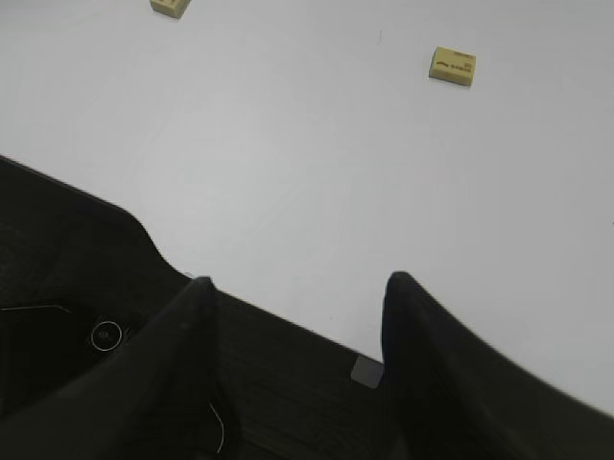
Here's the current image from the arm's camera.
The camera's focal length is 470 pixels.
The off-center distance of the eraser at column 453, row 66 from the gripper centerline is 11.9 centimeters right.
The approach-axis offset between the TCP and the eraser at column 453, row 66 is 27.1 centimeters.
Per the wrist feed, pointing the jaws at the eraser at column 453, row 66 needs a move up.
